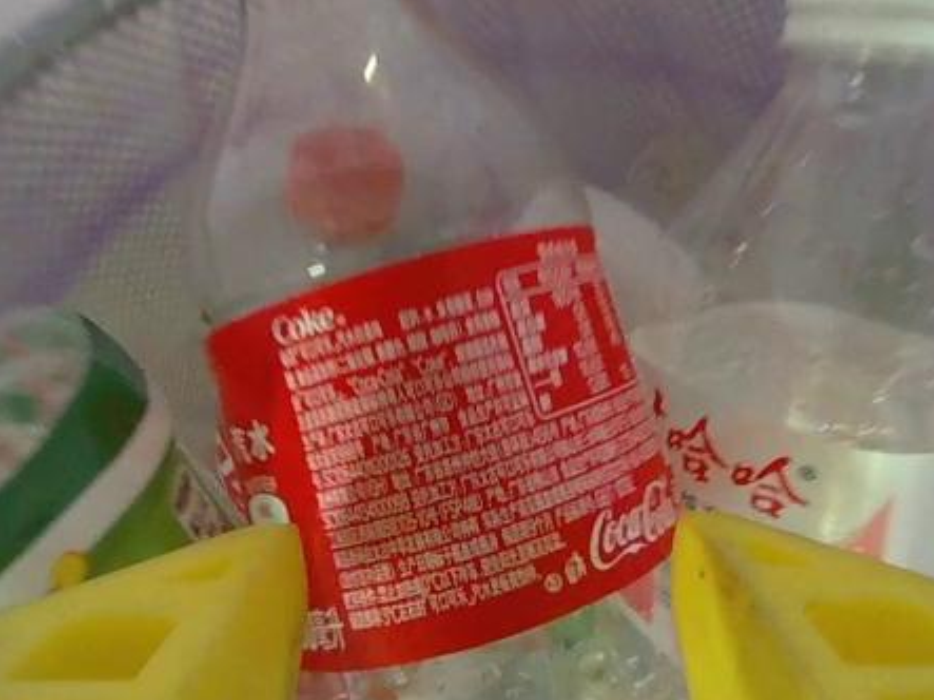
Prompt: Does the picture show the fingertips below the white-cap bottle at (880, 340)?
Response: yes

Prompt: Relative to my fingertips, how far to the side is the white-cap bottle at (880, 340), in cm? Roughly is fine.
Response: right by 6 centimeters

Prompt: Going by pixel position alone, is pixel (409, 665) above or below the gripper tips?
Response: below

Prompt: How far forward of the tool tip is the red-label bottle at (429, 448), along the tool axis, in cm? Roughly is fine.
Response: roughly 1 centimeter

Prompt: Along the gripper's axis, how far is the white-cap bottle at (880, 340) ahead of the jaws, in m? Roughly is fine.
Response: roughly 0.04 meters

